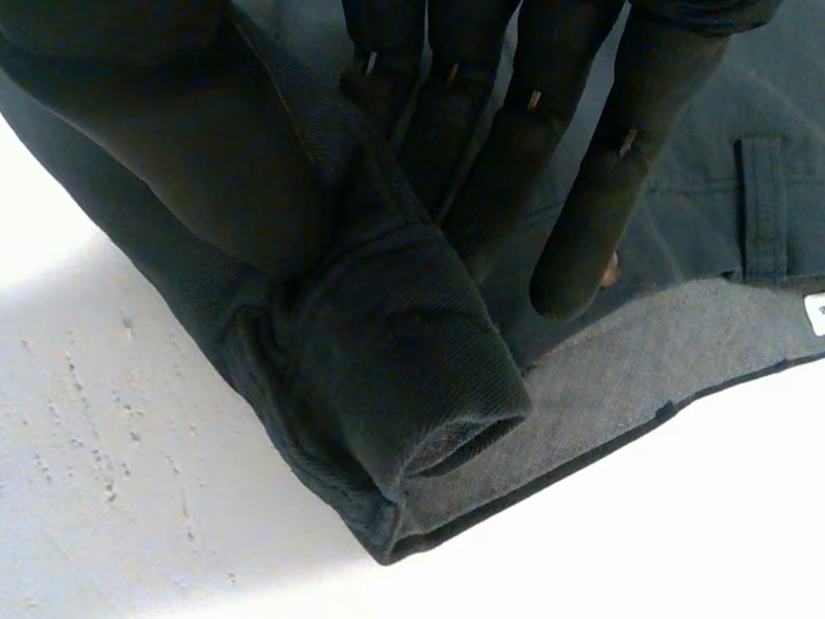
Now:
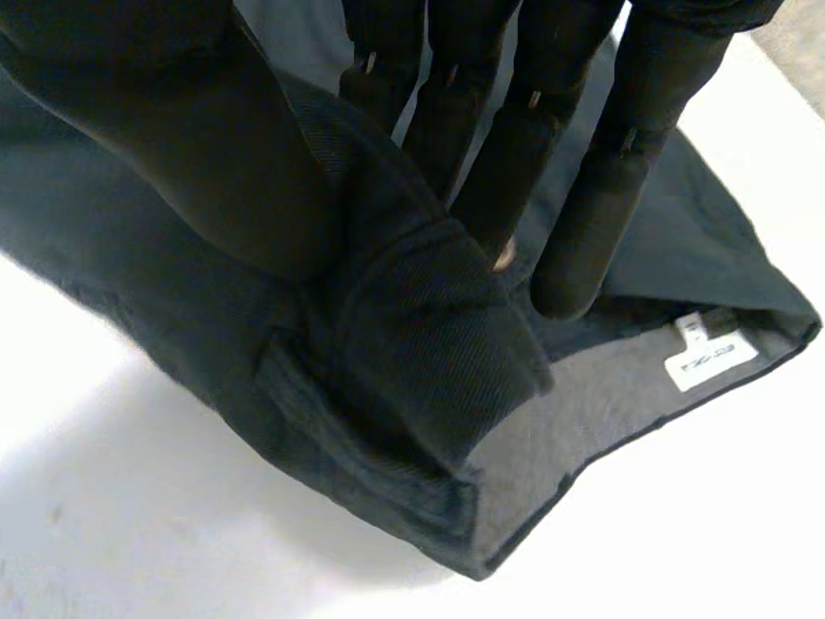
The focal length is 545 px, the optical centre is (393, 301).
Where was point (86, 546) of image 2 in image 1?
[152, 399]
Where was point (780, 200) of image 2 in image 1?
out of view
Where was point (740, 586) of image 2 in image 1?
out of view
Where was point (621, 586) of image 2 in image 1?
[707, 535]
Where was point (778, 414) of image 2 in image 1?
out of view
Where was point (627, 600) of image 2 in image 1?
[711, 550]
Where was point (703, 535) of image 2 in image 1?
[809, 498]
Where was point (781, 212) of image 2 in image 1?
out of view
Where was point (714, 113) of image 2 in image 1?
out of view
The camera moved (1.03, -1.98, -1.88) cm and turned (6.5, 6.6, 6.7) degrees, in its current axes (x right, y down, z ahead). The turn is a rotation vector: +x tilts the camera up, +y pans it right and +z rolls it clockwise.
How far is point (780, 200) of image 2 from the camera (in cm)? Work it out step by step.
Match in image 1: out of view, so can't triangulate
Estimated depth ≈ 41.1 cm
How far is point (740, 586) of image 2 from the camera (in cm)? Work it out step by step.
Match in image 1: out of view, so can't triangulate
Estimated depth ≈ 23.3 cm
